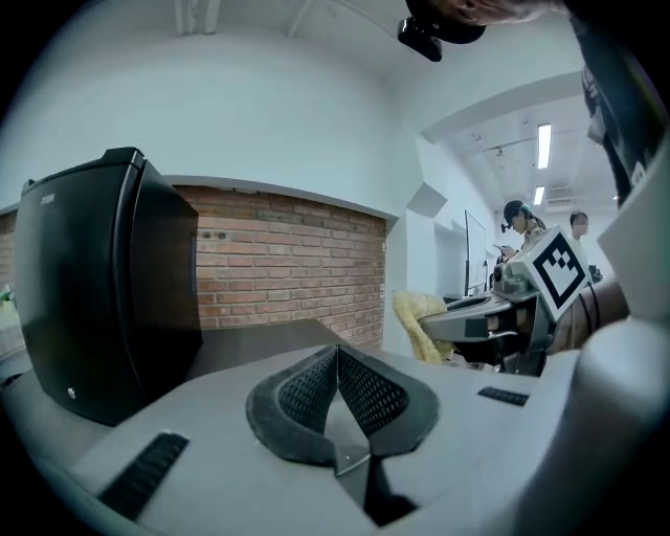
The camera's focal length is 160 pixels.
[request] Please compute the straight-line distance between the spot at (391, 218) and the spot at (219, 179). In centimetres, please.
[reply] 105.2 cm
[request] Depth reading at the spot at (347, 337) in centimetres?
[reply] 100.6 cm
[request] Hey, which is nearer the camera, the spot at (219, 179) or the spot at (309, 248)?
[reply] the spot at (219, 179)
[request] Next, the distance between the spot at (213, 312) and the spot at (347, 337). In centimetres, please.
[reply] 80.3 cm
[request] How far from the camera would you say the spot at (243, 170) is in centimetres?
[reply] 55.4 cm
[request] How much more depth does the spot at (391, 218) have than the spot at (213, 312) in centimetres?
[reply] 46.5 cm
